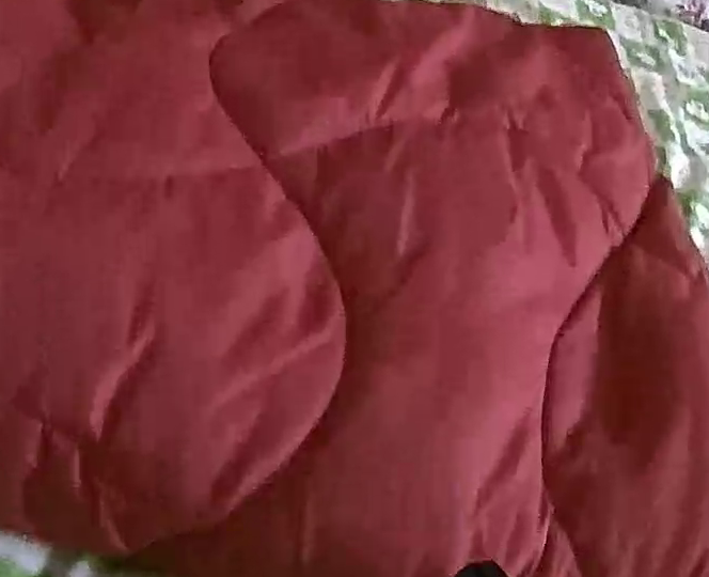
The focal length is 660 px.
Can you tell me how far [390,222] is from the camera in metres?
0.20

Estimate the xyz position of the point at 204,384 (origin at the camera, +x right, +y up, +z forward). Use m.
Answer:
(-0.038, -0.024, 0.162)

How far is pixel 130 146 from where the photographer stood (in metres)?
0.20

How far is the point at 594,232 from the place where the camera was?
9.12 inches

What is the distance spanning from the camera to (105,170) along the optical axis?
0.637 feet

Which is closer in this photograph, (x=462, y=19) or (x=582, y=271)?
(x=582, y=271)

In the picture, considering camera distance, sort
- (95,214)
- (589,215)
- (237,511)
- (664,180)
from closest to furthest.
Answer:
(237,511) → (95,214) → (589,215) → (664,180)

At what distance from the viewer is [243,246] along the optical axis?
0.612 ft

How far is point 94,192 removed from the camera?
0.19m

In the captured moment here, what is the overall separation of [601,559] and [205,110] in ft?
0.62

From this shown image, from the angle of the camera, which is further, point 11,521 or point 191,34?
point 191,34

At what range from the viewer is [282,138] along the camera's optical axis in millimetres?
220

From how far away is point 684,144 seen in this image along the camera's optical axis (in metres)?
0.44

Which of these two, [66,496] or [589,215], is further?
[589,215]

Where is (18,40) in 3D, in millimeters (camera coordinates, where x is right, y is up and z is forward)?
(-145, 120, 259)

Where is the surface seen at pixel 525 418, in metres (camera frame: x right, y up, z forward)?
(0.049, -0.034, 0.178)

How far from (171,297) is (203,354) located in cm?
1.9

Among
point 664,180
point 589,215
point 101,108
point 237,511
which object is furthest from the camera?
point 664,180

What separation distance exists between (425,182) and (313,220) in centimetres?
4.2

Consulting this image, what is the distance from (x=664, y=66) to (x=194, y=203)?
1.551 feet

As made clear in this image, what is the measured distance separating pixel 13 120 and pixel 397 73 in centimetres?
14.6

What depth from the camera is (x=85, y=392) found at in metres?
0.16

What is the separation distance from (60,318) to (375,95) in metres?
0.14
